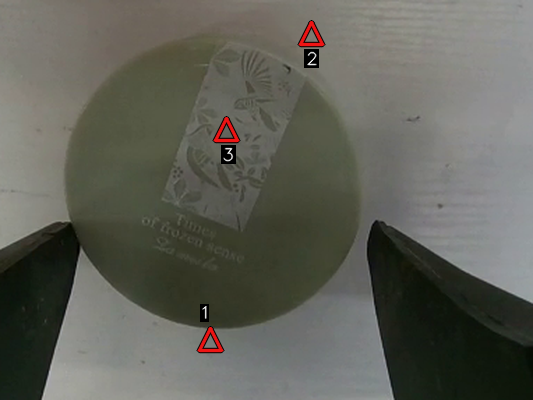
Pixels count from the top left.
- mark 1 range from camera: 0.180 m
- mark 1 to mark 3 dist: 0.081 m
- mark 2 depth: 0.147 m
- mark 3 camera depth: 0.128 m
